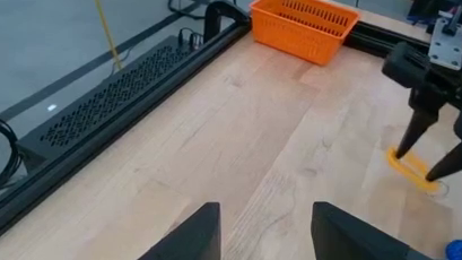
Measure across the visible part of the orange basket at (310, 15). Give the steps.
Actual span ≈ 15.5 cm
Edges: (250, 5), (343, 40)
Span in pixels = √((343 - 250)² + (40 - 5)²) = 99 px
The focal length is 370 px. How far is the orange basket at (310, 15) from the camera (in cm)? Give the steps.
Distance = focal length × actual span / span in pixels = 370 × 15.5 / 99 = 57.9 cm
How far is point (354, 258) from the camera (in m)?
0.077
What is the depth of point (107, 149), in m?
0.386
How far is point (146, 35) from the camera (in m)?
2.282
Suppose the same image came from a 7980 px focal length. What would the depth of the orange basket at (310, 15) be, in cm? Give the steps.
Distance = focal length × actual span / span in pixels = 7980 × 15.5 / 99 = 1249.4 cm
